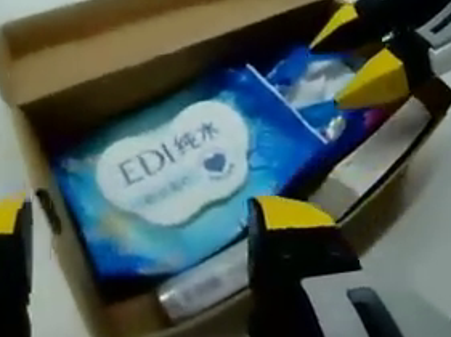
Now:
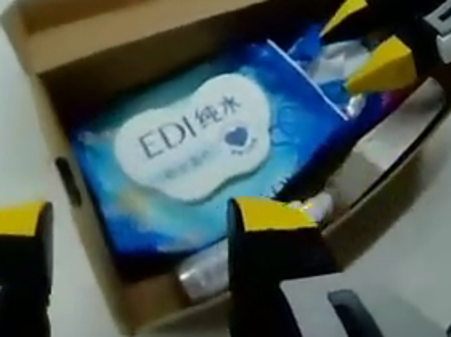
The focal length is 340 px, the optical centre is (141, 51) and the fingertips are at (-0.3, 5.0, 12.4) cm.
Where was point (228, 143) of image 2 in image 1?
[207, 168]
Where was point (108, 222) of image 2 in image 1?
[89, 245]
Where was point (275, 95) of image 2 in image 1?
[254, 120]
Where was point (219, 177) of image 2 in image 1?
[197, 202]
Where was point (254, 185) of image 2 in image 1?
[231, 210]
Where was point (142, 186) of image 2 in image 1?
[122, 211]
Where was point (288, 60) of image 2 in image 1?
[266, 85]
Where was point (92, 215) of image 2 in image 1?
[73, 240]
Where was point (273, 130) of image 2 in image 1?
[252, 155]
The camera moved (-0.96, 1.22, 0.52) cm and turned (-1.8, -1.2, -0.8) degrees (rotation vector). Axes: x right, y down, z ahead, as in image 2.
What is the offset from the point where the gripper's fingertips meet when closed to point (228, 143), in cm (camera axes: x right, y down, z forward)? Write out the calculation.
Match in image 1: (207, 168)
Lens distortion: too large to triangulate
Depth by eye ≈ 20.9 cm
Right of the camera ≈ 5.7 cm
Down from the camera ≈ 5.9 cm
From the fingertips = (right, down, depth) − fingertips = (5.7, 5.9, 20.9) − (-0.3, 5.0, 12.4) = (6.0, 0.9, 8.5) cm
If I closed now, would that point be between the fingertips? no
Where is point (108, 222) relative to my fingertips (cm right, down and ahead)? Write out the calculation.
Match in image 1: (89, 245)
Lens distortion: too large to triangulate
Depth by eye ≈ 17.7 cm
Right of the camera ≈ -1.9 cm
Down from the camera ≈ 9.8 cm
From the fingertips = (right, down, depth) − fingertips = (-1.9, 9.8, 17.7) − (-0.3, 5.0, 12.4) = (-1.6, 4.8, 5.3) cm
If I closed now, would that point be between the fingertips? no
